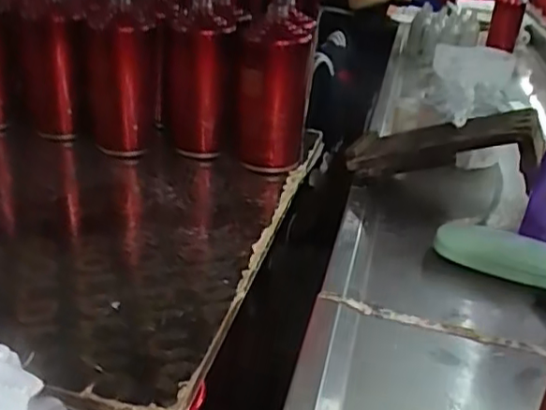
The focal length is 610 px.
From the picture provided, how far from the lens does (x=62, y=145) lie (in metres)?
0.843

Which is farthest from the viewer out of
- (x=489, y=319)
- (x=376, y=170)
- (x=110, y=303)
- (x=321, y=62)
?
(x=321, y=62)

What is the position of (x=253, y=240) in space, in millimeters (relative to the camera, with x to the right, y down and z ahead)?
(-20, 35, 611)

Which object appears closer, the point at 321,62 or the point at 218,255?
the point at 218,255

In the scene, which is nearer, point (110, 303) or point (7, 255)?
point (110, 303)

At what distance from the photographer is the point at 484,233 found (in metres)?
0.723

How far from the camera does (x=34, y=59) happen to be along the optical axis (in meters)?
0.819

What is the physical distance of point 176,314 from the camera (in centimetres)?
48.7

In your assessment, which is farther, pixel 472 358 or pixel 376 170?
pixel 376 170

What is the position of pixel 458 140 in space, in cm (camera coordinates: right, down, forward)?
(23.8, -8.3, 79.3)

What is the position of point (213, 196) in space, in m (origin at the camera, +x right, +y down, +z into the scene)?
(-0.071, -0.010, 0.712)

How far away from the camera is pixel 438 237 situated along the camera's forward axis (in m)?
0.712

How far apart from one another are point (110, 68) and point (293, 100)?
0.790 ft

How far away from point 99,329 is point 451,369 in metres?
0.309

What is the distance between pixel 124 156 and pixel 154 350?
0.413 m

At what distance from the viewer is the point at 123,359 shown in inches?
17.08

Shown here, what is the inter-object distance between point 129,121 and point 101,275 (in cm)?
31.1

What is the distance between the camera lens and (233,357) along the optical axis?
825mm

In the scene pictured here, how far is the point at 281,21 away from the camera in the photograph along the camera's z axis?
774 mm

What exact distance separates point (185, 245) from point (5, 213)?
426mm

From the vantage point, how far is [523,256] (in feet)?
2.267

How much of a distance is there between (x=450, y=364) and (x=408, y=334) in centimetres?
5.2

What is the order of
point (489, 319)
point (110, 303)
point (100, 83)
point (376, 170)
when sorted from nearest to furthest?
point (110, 303)
point (489, 319)
point (100, 83)
point (376, 170)
